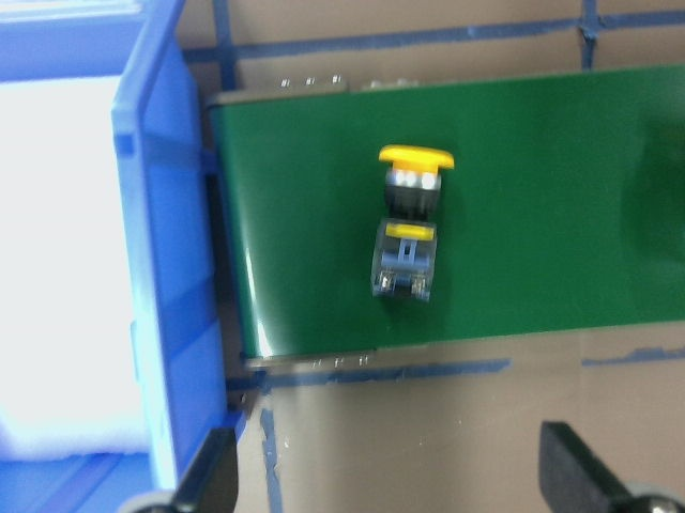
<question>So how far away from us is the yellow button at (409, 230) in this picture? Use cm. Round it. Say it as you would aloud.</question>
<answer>Twenty-nine centimetres.</answer>
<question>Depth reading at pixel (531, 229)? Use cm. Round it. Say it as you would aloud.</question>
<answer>Thirty centimetres.</answer>
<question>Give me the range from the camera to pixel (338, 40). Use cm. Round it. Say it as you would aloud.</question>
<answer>Thirty-four centimetres.</answer>
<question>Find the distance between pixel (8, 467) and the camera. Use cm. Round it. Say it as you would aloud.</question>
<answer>Thirty-seven centimetres.</answer>
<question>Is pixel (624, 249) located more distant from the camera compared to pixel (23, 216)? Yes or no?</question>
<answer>No.</answer>
